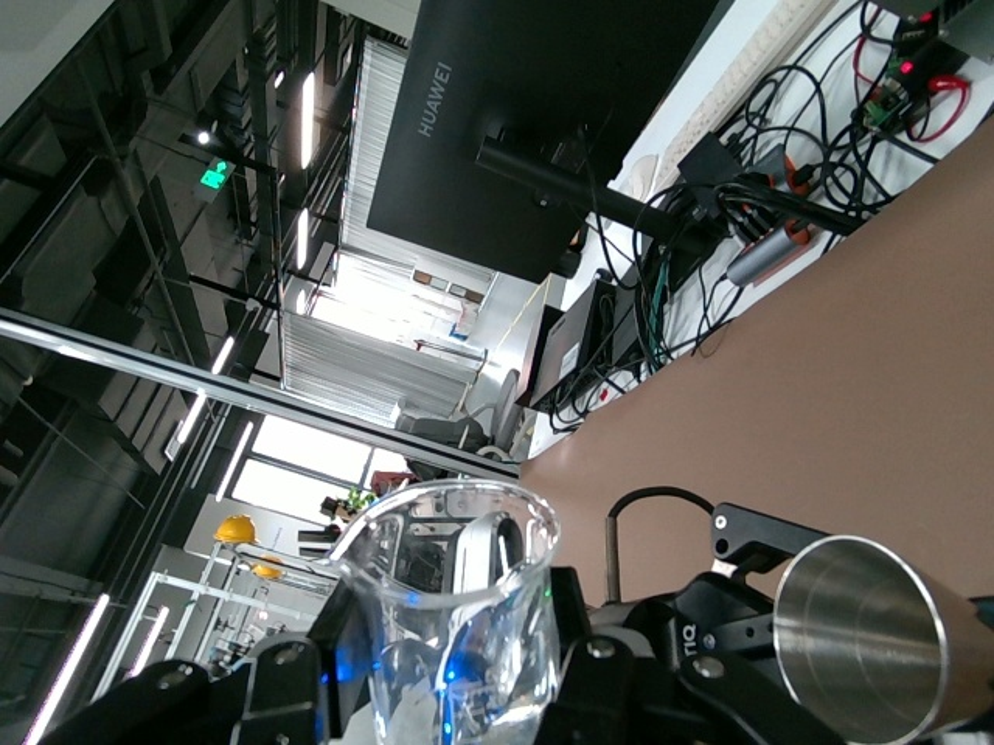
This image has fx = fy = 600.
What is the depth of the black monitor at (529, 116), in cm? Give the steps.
Physical size: about 31.5 cm
Endpoints: (402, 85), (633, 142)
Size in the image = sqrt((633 - 402)^2 + (142 - 85)^2) = 238 px
Depth = focal length * physical size / size in the image = 600 * 31.5 / 238 = 79.4 cm
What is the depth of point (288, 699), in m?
0.10
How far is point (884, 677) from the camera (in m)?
0.17
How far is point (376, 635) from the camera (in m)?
0.14
